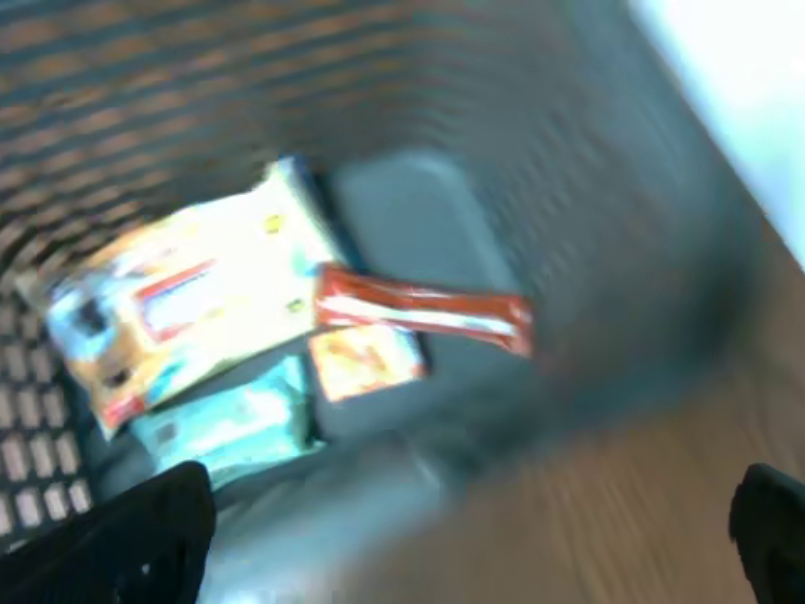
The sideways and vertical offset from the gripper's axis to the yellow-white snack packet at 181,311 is 8 inches left and 4 inches down.
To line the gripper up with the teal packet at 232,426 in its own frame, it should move 7 inches left and 7 inches down.
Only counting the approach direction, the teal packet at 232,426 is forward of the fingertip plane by 10 inches.
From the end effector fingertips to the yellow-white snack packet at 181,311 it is 14 inches.
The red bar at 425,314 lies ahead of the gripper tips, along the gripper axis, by 13 inches.
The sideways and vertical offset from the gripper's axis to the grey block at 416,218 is 2 inches left and 3 inches down.
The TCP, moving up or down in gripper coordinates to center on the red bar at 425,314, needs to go 5 inches down.
